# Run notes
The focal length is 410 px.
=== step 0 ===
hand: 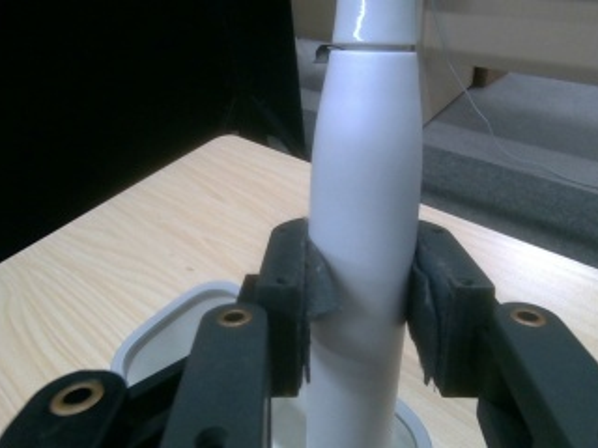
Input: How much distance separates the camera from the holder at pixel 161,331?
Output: 22.1 centimeters
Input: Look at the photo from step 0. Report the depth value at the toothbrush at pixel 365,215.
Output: 8.4 centimeters
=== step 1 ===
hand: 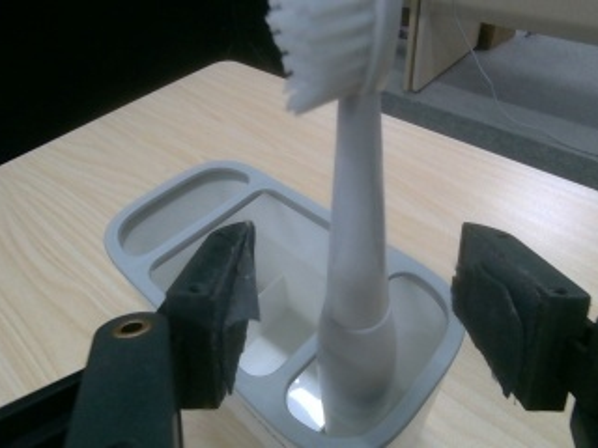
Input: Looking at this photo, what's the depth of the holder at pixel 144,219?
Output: 19.6 centimeters
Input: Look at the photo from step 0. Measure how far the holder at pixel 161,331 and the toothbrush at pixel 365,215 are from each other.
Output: 17.4 centimeters
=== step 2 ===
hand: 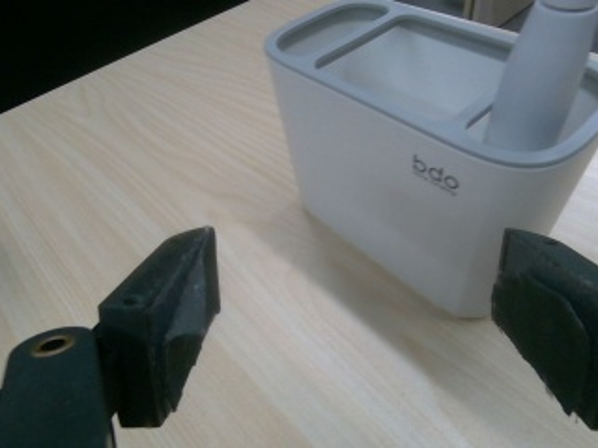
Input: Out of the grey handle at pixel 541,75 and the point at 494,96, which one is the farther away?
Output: the point at 494,96
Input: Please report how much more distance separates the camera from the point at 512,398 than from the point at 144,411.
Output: 11.5 centimeters
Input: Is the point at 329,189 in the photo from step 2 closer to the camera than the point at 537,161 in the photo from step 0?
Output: yes
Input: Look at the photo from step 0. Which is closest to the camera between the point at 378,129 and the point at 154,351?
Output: the point at 378,129
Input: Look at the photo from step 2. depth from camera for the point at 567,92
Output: 12.2 centimeters
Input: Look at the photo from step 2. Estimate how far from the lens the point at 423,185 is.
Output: 16.0 centimeters
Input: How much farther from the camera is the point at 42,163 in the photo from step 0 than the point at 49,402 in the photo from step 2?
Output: 84.9 centimeters
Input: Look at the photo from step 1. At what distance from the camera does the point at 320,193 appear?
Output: 36.3 centimeters
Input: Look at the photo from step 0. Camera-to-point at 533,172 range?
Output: 147.6 centimeters
